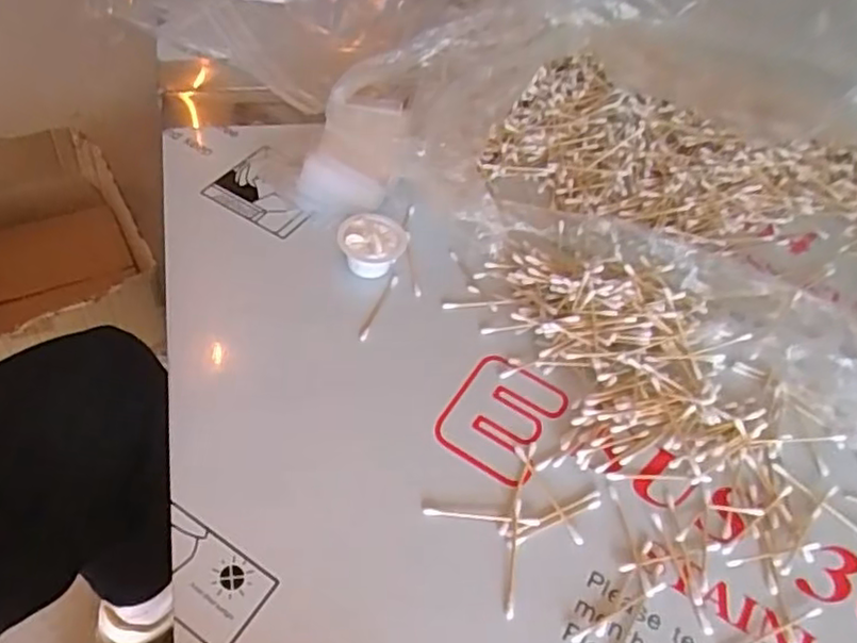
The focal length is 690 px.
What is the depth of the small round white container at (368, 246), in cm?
55.4
